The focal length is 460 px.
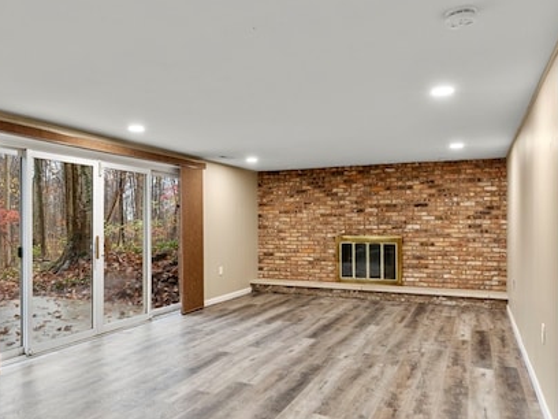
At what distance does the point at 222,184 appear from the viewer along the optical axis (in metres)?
7.25

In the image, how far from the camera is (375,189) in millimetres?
7735

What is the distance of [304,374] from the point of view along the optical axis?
369 cm

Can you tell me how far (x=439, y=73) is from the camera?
299cm

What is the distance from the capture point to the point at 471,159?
714 centimetres

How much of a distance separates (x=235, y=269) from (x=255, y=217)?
119 centimetres

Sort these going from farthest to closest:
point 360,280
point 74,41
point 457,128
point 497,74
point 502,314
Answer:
point 360,280
point 502,314
point 457,128
point 497,74
point 74,41

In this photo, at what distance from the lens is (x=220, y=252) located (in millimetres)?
7134

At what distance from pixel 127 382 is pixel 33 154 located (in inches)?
90.0

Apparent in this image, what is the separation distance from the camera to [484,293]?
676 centimetres

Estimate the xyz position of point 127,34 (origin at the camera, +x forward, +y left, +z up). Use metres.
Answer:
(2.26, 0.76, 0.87)

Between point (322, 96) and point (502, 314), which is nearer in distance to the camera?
point (322, 96)

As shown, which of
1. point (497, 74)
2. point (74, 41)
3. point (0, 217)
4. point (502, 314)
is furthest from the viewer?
point (502, 314)

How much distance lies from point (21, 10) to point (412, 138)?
169 inches

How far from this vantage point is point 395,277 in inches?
297

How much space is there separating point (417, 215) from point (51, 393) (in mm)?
5902

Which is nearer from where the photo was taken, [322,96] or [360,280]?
[322,96]

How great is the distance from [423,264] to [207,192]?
3.59 m

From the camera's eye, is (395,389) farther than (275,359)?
No

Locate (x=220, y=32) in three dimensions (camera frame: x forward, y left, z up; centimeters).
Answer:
(227, 29, 88)

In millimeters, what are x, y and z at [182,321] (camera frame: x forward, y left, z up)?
(5646, 1221, -1407)

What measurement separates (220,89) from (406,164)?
4991 millimetres

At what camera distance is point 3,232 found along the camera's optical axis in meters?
3.88
